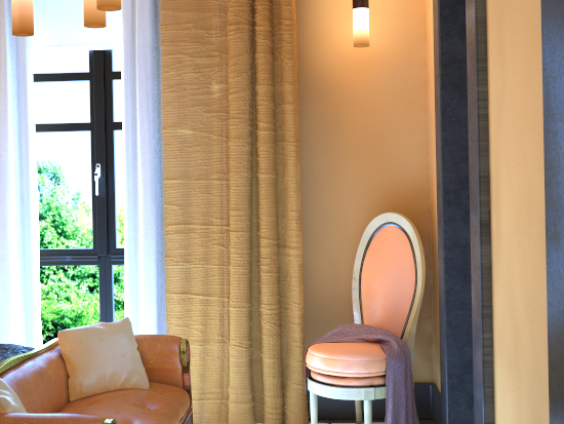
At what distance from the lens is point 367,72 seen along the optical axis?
503 cm

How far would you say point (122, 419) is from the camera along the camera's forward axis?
3.61 metres

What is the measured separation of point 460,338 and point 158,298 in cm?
171

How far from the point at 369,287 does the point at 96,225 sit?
1.68 meters

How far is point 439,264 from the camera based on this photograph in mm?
4393

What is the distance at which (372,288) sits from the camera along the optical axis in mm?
4838

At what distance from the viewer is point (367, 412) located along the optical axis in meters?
4.38

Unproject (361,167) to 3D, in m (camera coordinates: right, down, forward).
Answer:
(0.44, -0.25, 5.05)

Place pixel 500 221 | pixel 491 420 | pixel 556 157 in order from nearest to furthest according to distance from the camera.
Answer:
pixel 556 157 → pixel 500 221 → pixel 491 420

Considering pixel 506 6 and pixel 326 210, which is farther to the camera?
pixel 326 210

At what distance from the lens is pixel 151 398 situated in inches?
156

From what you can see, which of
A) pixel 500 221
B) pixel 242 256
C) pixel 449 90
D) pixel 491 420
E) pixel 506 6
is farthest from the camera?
pixel 242 256

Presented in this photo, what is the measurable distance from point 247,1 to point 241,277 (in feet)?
4.85

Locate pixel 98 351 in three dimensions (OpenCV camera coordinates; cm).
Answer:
(-81, 62, 405)

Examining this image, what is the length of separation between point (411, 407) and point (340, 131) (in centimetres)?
153

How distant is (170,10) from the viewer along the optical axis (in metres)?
4.92

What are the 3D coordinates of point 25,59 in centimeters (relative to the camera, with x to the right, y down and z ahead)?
(-144, -85, 503)

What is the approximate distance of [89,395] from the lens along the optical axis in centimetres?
399

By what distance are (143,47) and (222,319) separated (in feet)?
5.08

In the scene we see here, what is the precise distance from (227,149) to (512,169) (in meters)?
2.41

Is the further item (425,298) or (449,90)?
(425,298)

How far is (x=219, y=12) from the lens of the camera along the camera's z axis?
4910 millimetres

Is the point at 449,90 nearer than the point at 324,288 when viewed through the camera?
Yes
